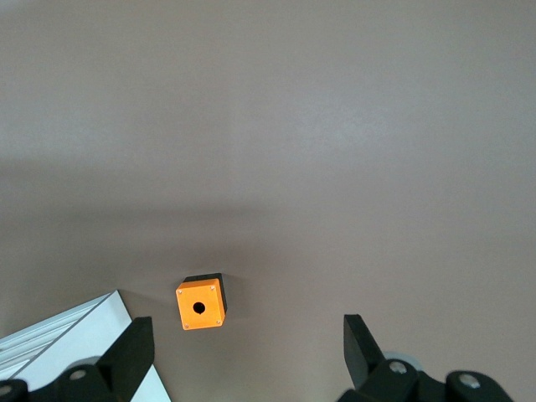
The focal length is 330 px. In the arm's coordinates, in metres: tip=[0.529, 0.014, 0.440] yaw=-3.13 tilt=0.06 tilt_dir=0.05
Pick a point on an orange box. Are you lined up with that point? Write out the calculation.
Orange box: at (202, 301)
Where the gripper would land: (276, 205)
Gap right in the image: about -0.131 m
Gap up in the image: about -0.163 m
Image right, in the arm's axes = (cos(yaw), sin(yaw)) = (cos(-3.13), sin(-3.13)) = (-1.000, -0.012)
Image up, in the arm's axes = (-sin(yaw), cos(yaw)) = (0.012, -1.000)
Move = gap right * image right + gap up * image up = -0.131 * (-1.000, -0.012) + (-0.163) * (0.012, -1.000) = (0.129, 0.165) m
New position = tip + move = (0.529, 0.014) + (0.129, 0.165) = (0.658, 0.179) m
Length of the move = sqrt(0.129^2 + 0.165^2) = 0.209 m
Lined up (within 0.02 m)? 0.209 >= 0.02, so no
